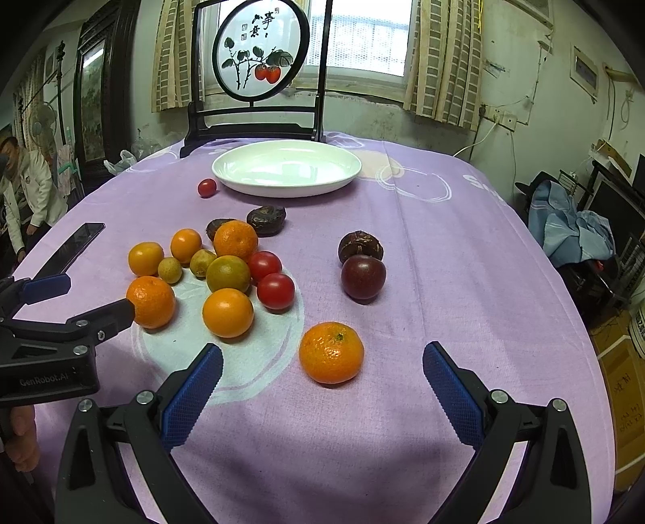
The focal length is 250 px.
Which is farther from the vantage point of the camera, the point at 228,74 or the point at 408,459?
the point at 228,74

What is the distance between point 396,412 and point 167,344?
17.9 centimetres

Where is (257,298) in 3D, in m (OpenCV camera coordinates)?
(-0.058, 0.021, 0.211)

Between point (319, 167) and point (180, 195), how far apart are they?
0.254 m

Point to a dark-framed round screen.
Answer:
(260,53)

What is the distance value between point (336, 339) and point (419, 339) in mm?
81

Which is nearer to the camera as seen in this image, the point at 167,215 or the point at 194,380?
the point at 194,380

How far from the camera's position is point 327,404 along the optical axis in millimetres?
149

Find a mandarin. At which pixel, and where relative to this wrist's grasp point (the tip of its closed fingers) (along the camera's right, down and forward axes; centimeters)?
[331, 352], offset (0.4, 1.1, 1.8)

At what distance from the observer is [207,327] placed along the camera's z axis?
18.3 centimetres

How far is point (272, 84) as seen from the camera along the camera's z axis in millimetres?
425

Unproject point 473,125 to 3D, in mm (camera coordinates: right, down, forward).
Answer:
(624, -624, 761)

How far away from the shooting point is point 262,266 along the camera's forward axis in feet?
0.692

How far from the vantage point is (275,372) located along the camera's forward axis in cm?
16.3

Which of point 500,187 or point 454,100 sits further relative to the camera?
point 500,187

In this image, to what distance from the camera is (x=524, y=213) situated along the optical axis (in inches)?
35.35

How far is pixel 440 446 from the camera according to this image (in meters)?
0.123

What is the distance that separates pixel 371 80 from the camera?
0.866m

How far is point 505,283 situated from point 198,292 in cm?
33.7
